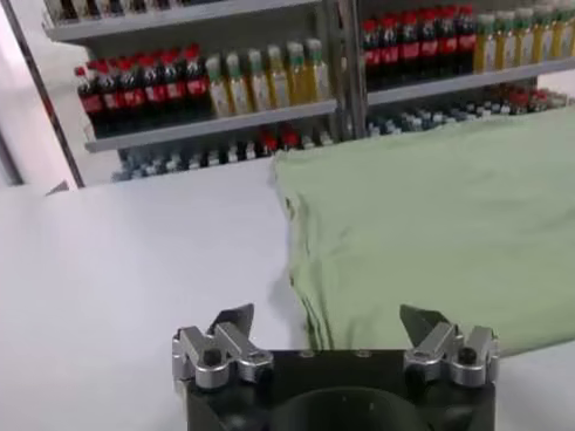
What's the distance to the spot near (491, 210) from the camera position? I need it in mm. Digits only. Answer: 383
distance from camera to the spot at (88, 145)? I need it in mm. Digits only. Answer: 1377
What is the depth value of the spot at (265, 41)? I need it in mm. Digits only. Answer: 1573
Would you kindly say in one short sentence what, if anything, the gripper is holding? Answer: The gripper is open and is not holding anything.
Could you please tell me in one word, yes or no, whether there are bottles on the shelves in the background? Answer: Yes
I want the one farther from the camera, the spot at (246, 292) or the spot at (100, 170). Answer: spot at (100, 170)
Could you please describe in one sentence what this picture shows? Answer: A robot gripper faces a white table with a light green cloth spread on it, with shelves of bottled drinks in the background.
